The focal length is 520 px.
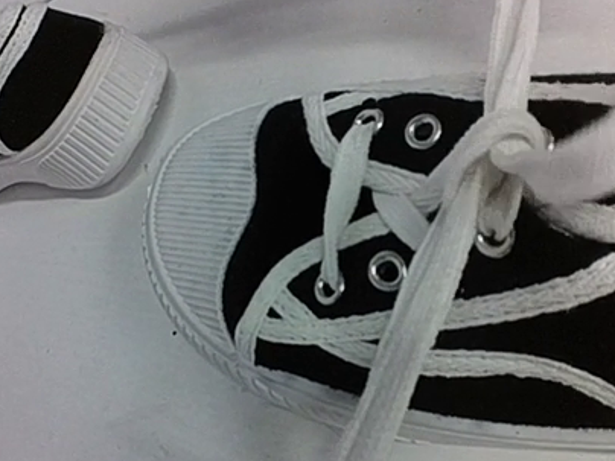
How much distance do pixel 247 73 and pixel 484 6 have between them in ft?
0.34

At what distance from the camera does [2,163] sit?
21.6 centimetres

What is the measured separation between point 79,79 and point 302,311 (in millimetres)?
136

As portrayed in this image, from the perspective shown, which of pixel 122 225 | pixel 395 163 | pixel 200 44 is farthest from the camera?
pixel 200 44

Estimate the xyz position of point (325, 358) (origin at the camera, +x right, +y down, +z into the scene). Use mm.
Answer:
(4, 29, 116)

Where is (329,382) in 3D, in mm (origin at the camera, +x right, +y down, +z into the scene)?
(5, 35, 117)

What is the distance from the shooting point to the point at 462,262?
88mm

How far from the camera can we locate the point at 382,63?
190 millimetres

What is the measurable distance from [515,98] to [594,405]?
60 mm

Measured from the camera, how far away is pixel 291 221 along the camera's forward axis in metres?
0.13

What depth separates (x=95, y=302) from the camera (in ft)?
0.69

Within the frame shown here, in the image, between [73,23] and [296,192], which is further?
[73,23]

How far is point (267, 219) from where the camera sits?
13.7cm

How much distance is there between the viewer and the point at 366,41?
0.20 m

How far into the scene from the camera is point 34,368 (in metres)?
0.22

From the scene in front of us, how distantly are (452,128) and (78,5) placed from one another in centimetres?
32.5

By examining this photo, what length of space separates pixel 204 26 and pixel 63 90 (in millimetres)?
88

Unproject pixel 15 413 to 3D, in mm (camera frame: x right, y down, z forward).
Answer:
(-141, 86, 212)

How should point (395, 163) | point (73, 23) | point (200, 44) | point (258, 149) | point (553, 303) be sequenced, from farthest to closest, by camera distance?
point (200, 44) → point (73, 23) → point (258, 149) → point (395, 163) → point (553, 303)

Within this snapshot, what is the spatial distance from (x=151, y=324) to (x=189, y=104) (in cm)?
10.1

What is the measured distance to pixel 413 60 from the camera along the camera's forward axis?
0.607ft

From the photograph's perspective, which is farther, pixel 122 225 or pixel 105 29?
pixel 122 225

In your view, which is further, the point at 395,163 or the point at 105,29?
the point at 105,29
